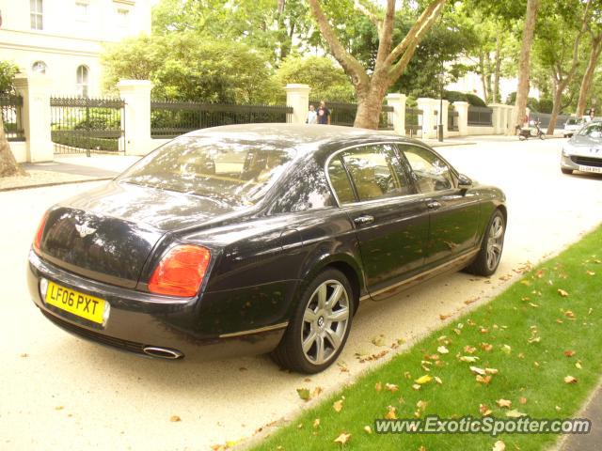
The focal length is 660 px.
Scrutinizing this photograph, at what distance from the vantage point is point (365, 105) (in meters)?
24.8

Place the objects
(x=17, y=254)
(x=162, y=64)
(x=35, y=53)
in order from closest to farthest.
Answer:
1. (x=17, y=254)
2. (x=162, y=64)
3. (x=35, y=53)

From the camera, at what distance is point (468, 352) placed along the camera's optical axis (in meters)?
4.64

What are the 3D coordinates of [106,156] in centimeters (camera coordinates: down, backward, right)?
(-216, -2048, -606)

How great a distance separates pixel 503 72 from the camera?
69438mm

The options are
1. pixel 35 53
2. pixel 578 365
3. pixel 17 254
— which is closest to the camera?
pixel 578 365

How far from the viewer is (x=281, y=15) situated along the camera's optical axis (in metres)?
45.1

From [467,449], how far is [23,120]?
17.2 m

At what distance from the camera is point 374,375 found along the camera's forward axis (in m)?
4.21

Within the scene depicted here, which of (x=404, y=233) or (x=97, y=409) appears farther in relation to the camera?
(x=404, y=233)

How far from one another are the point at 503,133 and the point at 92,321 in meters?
48.6

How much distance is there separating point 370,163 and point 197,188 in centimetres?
142

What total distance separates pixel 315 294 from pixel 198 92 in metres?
21.2

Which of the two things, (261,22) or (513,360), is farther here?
(261,22)

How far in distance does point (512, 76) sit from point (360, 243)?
238ft

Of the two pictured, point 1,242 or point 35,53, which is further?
point 35,53

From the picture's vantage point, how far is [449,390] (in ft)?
13.2

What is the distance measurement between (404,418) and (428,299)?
2.66 metres

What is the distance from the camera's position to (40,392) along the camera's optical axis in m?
3.89

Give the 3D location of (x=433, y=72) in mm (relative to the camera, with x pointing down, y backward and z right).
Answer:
(-10257, -44031, 8868)

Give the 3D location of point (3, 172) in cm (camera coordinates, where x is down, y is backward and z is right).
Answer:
(-114, -1403, -637)

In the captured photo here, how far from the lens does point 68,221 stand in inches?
160

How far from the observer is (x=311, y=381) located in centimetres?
427
